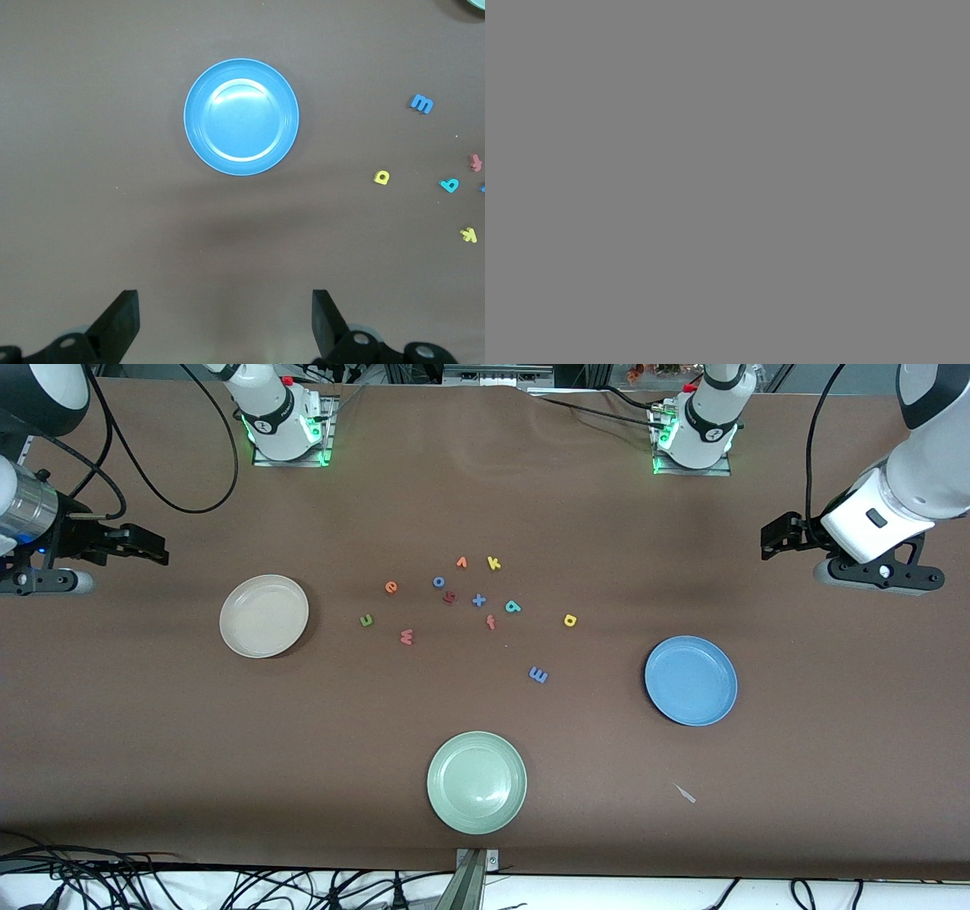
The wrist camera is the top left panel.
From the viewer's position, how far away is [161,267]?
59.6 centimetres

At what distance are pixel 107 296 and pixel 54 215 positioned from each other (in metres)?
0.197

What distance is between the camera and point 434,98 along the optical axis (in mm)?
524

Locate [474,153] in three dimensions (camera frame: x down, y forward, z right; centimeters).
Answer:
(-6.1, 54.6, 43.0)

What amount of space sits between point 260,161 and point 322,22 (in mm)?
260

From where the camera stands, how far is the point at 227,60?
0.486 metres

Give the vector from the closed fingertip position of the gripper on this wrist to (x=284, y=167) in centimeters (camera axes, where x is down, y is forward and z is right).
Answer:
(-9.5, 38.7, 8.5)

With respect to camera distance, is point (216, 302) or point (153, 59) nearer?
point (153, 59)

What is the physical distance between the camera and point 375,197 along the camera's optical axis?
1.852 ft

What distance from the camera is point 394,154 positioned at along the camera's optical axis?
1.793ft

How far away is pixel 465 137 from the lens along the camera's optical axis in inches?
21.26

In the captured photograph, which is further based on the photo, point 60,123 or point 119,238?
point 119,238

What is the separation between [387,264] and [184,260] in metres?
0.414

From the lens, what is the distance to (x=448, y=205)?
569mm

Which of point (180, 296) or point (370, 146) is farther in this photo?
point (180, 296)

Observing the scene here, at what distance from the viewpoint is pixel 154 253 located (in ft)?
1.931

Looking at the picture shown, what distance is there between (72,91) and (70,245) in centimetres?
29.8

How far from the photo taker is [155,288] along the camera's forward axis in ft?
1.990

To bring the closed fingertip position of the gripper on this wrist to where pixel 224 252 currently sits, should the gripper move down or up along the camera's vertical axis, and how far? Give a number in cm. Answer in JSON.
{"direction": "down", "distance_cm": 7.1}

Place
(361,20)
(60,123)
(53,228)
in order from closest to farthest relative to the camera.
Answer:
(361,20) < (60,123) < (53,228)

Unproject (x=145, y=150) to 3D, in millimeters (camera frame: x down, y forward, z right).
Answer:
(-64, 543, -185)

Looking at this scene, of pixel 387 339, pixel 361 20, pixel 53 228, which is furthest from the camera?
pixel 387 339

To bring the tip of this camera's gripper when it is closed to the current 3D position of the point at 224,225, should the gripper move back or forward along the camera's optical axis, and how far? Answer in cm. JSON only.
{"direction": "forward", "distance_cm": 41.2}

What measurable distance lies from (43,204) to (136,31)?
370 millimetres

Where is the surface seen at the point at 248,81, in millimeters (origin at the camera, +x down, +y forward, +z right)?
(-181, 508, 7)

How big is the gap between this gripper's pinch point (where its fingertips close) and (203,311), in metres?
0.506

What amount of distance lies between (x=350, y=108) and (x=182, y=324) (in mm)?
552
